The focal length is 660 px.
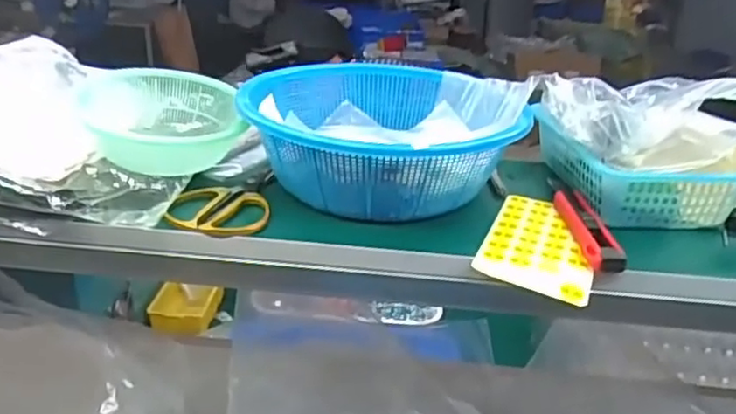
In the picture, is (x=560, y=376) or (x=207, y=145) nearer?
(x=207, y=145)

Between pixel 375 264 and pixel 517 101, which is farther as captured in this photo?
pixel 517 101

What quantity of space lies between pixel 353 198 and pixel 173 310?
72.3 cm

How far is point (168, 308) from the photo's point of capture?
1.183m

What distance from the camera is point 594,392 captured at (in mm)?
725

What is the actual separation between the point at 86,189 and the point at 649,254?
525 millimetres

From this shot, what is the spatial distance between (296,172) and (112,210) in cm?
15.8

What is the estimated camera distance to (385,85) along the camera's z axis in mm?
757

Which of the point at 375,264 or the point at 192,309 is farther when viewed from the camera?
the point at 192,309

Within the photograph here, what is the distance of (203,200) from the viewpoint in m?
0.610

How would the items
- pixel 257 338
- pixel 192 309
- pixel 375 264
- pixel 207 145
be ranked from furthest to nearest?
1. pixel 192 309
2. pixel 257 338
3. pixel 207 145
4. pixel 375 264

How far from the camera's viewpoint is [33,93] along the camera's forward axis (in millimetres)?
716

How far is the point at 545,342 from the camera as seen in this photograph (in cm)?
74.6

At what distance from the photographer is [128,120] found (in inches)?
28.10

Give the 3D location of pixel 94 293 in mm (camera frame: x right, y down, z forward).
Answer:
(-397, 125, 957)

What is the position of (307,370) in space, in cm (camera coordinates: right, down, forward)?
(-6.6, 17.9, 71.7)

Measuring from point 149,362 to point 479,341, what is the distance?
14.53 inches

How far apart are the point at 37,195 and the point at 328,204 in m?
0.241

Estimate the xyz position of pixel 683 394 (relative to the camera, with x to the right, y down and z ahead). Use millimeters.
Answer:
(314, 187, 656)

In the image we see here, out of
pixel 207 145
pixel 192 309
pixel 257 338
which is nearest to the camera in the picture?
pixel 207 145

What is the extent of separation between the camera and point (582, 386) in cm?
73.3

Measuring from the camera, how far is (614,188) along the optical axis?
1.943 ft

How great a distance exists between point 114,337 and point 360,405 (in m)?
0.273
